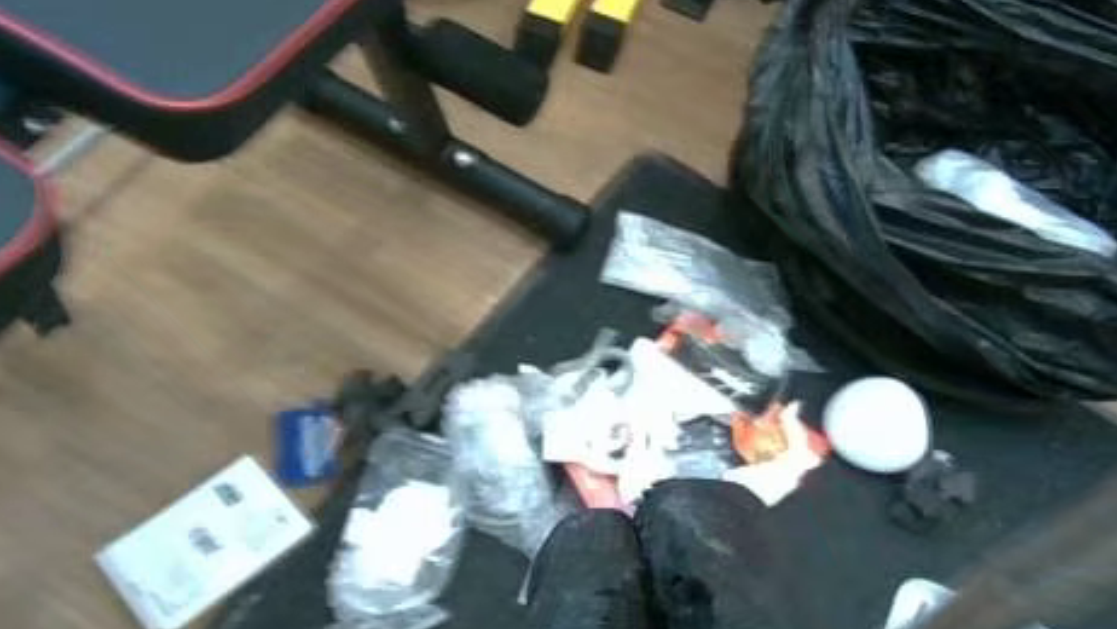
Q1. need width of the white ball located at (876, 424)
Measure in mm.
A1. about 103 mm

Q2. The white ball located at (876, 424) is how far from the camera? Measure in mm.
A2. about 938 mm

